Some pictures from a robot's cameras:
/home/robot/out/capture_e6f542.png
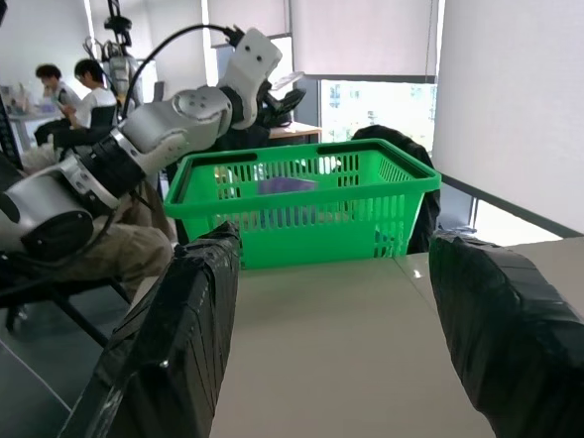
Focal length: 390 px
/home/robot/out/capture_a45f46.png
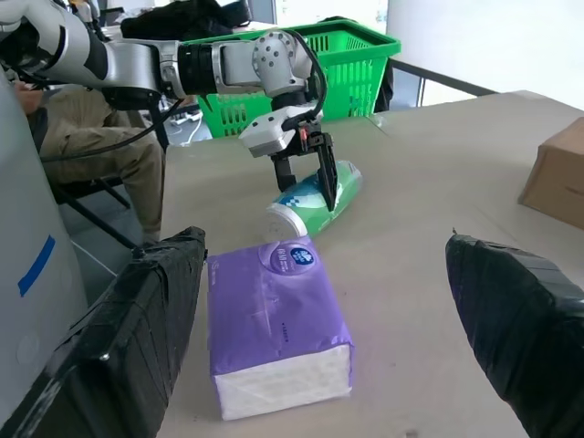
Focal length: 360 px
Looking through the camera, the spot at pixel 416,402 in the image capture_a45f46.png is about 25 centimetres away.
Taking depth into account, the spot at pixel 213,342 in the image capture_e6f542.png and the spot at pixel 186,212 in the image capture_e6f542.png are 34 centimetres apart.
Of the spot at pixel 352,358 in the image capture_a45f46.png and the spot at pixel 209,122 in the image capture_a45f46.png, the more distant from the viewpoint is the spot at pixel 209,122 in the image capture_a45f46.png.
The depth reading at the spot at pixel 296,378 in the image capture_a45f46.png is 23 centimetres.
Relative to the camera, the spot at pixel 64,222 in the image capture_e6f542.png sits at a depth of 35 centimetres.
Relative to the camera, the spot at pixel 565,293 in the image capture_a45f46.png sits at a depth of 6 centimetres.
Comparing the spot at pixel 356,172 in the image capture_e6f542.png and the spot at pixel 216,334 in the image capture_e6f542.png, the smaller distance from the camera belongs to the spot at pixel 216,334 in the image capture_e6f542.png.
